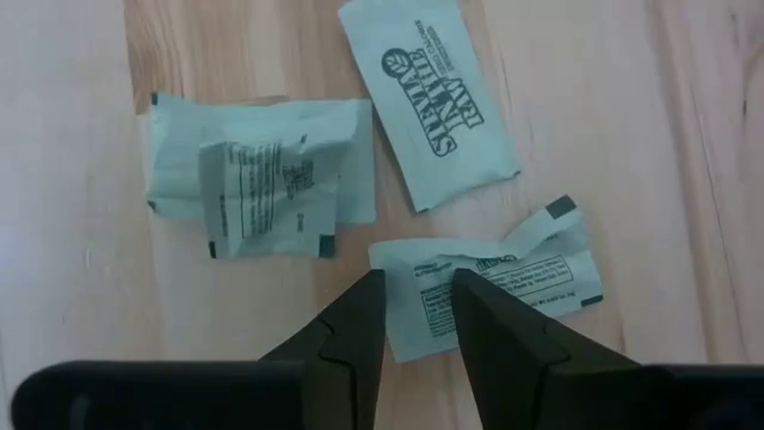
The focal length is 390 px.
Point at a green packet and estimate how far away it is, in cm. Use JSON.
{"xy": [407, 35], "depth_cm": 11.3}
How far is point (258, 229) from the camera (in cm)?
10.5
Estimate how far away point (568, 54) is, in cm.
11.7
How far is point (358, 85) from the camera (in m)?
0.114
